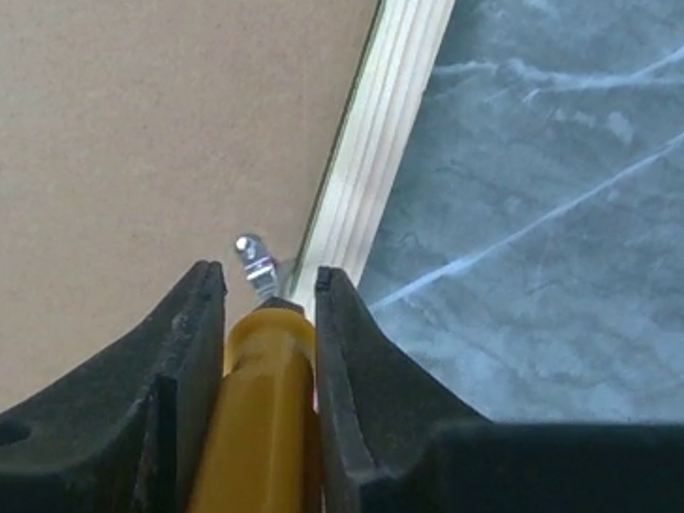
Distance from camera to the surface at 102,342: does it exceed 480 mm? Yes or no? No.
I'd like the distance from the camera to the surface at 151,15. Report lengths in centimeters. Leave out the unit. 19.2
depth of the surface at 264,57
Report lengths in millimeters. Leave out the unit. 196
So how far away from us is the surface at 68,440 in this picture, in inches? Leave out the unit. 2.8
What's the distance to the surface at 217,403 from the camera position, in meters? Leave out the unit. 0.111
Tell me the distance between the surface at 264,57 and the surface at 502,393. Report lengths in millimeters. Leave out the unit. 120
